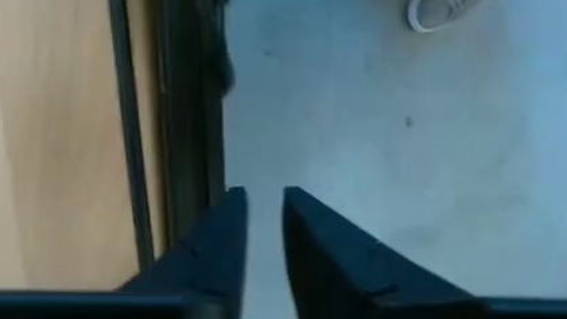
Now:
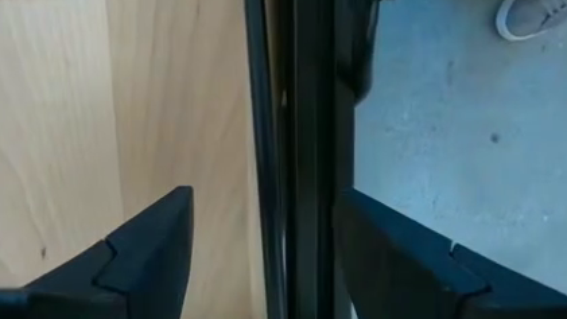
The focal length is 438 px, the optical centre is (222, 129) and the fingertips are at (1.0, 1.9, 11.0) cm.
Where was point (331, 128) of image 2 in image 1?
[199, 118]
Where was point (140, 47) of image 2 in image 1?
[23, 46]
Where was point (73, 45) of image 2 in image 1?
out of view
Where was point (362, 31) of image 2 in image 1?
[214, 32]
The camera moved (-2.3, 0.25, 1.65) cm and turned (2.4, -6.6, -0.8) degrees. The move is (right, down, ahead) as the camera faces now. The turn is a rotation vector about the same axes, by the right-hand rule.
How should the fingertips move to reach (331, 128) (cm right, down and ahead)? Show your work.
In image 1: (199, 118)
Lens distortion: small
With the camera's turn undone = (199, 118) rotated by (-2.4, 6.6, 0.8) degrees = (250, 136)
Parallax in x = 250 − 331 = -81 px
Pixels from centre = 250 − 222 = 28 px
Depth = (focal length × move right − pixels from centre × move ahead) / parallax = (438 × (-2.3) − 28 × 1.65) / (-81) = (-1007.4 − 46.2) / (-81) = -1053.6 / (-81) = 13.0 cm
Right of the camera = (x − centre x) × depth / focal length = (331 − 222) × 13.0 / 438 = 3.2 cm
Down from the camera = (y − centre y) × depth / focal length = (128 − 129) × 13.0 / 438 = 0.0 cm
Offset = (right, down, depth) − fingertips = (3.2, 0.0, 13.0) − (1.0, 1.9, 11.0) = (2.2, -1.9, 2.0) cm
Between the fingers? no
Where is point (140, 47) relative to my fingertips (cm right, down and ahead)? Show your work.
In image 1: (23, 46)
Lens distortion: small
With the camera's turn undone = (23, 46) rotated by (-2.4, 6.6, 0.8) degrees = (83, 66)
Parallax in x = 83 − 140 = -57 px
Pixels from centre = 83 − 222 = -139 px
Depth = (focal length × move right − pixels from centre × move ahead) / parallax = (438 × (-2.3) − (-139) × 1.65) / (-57) = (-1007.4 − (-229.35)) / (-57) = -778.05 / (-57) = 13.6 cm
Right of the camera = (x − centre x) × depth / focal length = (140 − 222) × 13.6 / 438 = -2.5 cm
Down from the camera = (y − centre y) × depth / focal length = (47 − 129) × 13.6 / 438 = -2.5 cm
Offset = (right, down, depth) − fingertips = (-2.5, -2.5, 13.6) − (1.0, 1.9, 11.0) = (-3.5, -4.4, 2.6) cm
Between the fingers? no
